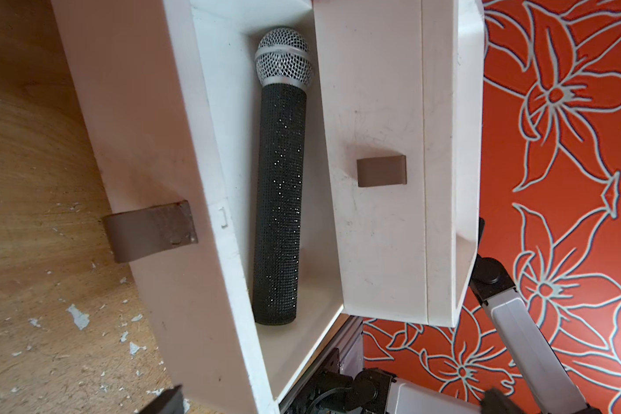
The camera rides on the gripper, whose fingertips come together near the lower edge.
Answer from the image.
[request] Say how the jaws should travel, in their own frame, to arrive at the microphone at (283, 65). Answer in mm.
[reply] The gripper should go 34 millimeters left, 95 millimeters up and 205 millimeters forward.
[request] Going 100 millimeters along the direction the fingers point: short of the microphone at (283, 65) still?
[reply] Yep
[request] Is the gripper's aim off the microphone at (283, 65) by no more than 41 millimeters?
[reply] Nope
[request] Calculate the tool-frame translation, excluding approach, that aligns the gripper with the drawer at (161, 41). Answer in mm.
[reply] To line the gripper up with the drawer at (161, 41) in its own frame, it should move 68 millimeters left and 100 millimeters up.
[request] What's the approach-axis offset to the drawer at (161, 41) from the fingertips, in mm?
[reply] Approx. 79 millimeters.
